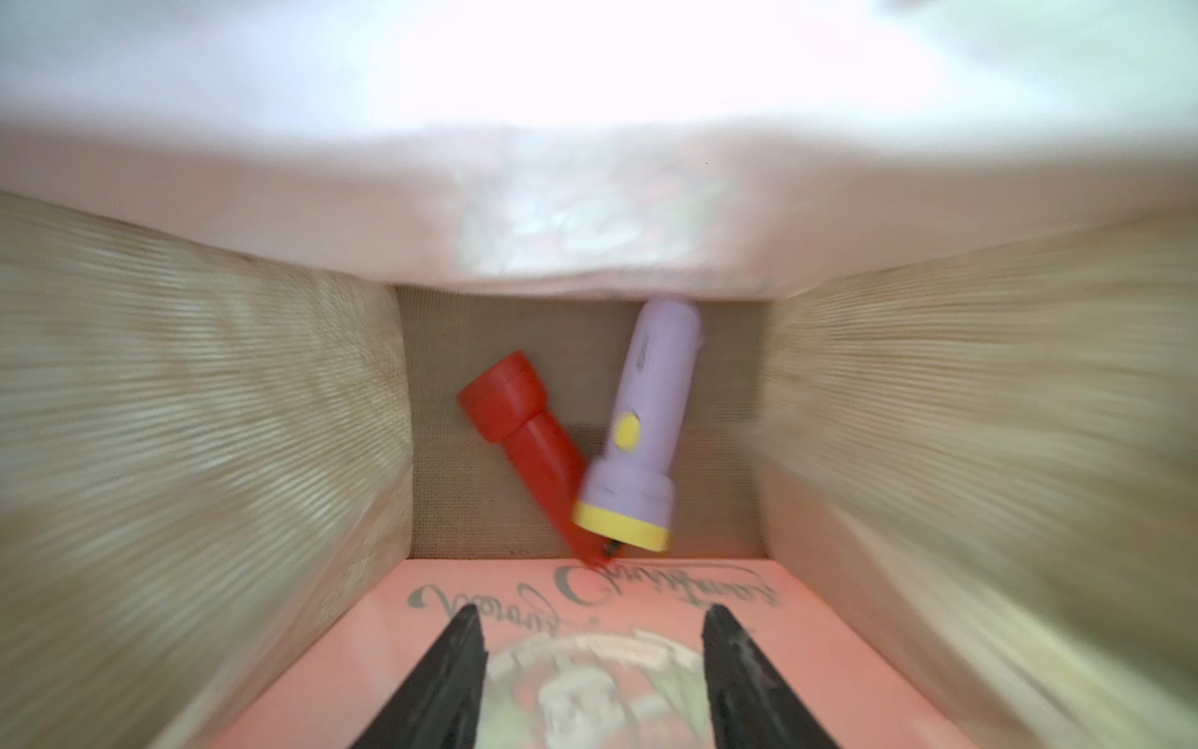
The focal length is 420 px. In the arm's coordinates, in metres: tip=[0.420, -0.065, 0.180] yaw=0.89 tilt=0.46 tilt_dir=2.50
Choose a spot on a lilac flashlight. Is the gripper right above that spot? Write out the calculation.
Lilac flashlight: pixel (626, 500)
Where the gripper would land: (596, 485)
Gap right in the image ≈ 0.014 m
Gap up in the image ≈ -0.006 m
Image right, in the arm's axes = (cos(yaw), sin(yaw)) = (cos(0.89), sin(0.89)) = (0.629, 0.777)
Image up, in the arm's axes = (-sin(yaw), cos(yaw)) = (-0.777, 0.629)
Move = gap right · image right + gap up · image up = 0.014 · (0.629, 0.777) + (-0.006) · (-0.777, 0.629) = (0.013, 0.007) m
Goal = tip + move = (0.420, -0.065) + (0.013, 0.007) = (0.433, -0.058) m
Length of the move = √(0.013² + 0.007²) = 0.015 m
Lined up (within 0.02 m)? 0.015 < 0.02, so yes
